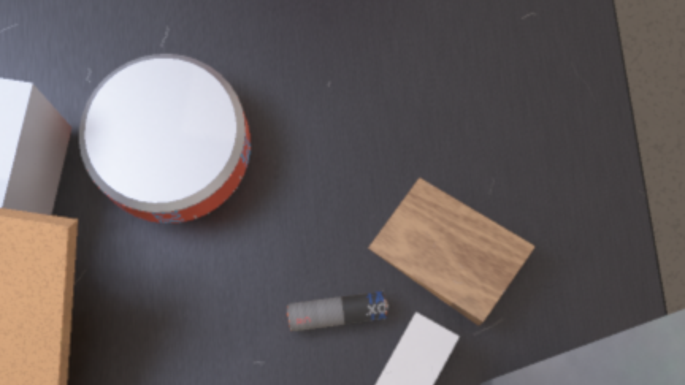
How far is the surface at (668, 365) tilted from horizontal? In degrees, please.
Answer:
69
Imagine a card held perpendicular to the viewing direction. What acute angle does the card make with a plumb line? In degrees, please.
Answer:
76
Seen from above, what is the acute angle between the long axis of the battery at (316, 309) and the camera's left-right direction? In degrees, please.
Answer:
8
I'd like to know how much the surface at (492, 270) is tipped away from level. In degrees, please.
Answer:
15
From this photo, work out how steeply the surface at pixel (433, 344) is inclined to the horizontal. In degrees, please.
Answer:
0
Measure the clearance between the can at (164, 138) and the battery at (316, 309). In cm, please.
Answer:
6
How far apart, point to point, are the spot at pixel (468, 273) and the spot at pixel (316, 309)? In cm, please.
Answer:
8
